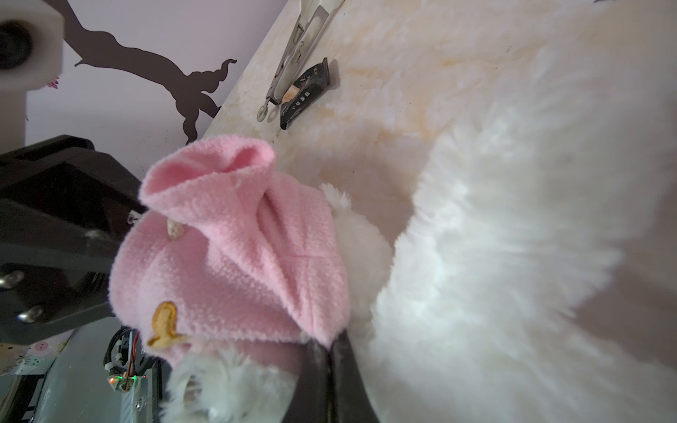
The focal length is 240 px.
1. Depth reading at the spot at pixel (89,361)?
43.7 centimetres
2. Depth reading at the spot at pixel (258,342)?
8.4 centimetres
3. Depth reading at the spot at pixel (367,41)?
26.5 centimetres
